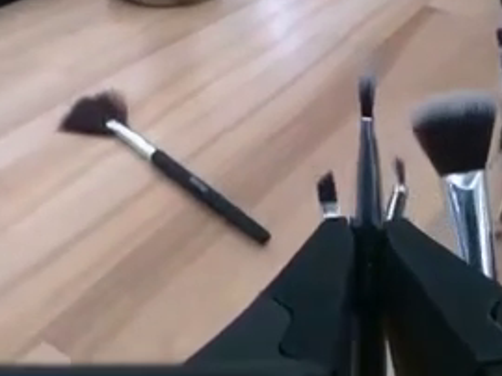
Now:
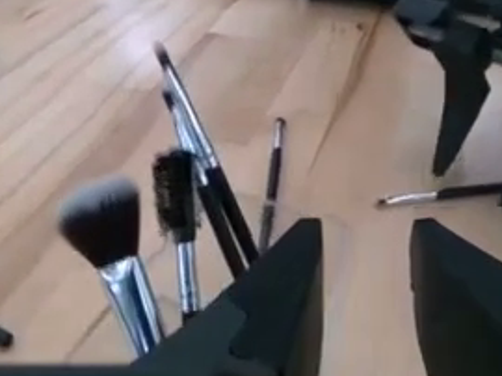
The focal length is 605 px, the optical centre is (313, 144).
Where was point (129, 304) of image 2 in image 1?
[463, 215]
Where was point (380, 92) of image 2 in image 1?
out of view
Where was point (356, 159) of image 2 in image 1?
out of view
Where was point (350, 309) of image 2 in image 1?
out of view
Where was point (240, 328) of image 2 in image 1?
on the gripper
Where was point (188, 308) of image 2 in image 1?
out of view
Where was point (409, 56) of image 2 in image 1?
out of view
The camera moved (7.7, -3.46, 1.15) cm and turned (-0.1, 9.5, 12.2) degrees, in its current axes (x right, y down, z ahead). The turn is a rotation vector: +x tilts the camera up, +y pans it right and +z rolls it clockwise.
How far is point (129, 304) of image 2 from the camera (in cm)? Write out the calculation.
Match in image 1: (463, 215)
Lens distortion: small
Corrected for the turn = (463, 215) rotated by (0.1, -9.5, -12.2) degrees = (372, 190)
Disparity in x = 372 − 129 = 243 px
Pixels from centre = 372 − 313 = 59 px
Depth = (focal length × move right − pixels from centre × move ahead) ÷ disparity = (605 × 7.7 − 59 × 1.15) ÷ 243 = (4658.5 − 67.85) ÷ 243 = 4590.65 ÷ 243 = 18.9 cm
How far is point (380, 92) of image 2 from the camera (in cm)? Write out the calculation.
Match in image 1: out of view, so can't triangulate
Depth ≈ 45.9 cm
